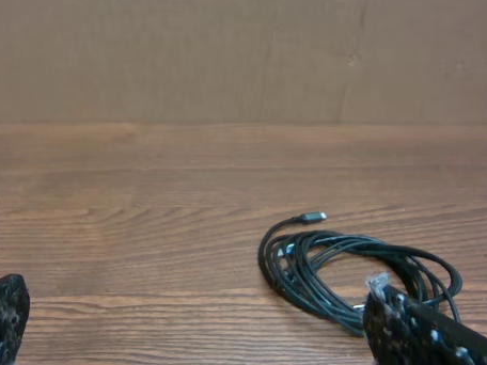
Tell me the sideways distance I'd have to cover to line up with the small connector at (314,217). In centimetres, please.
Answer: right by 12.5 cm
how much further forward from the gripper tips to the small connector at (314,217)
In centimetres, please.
Answer: approx. 25.0 cm
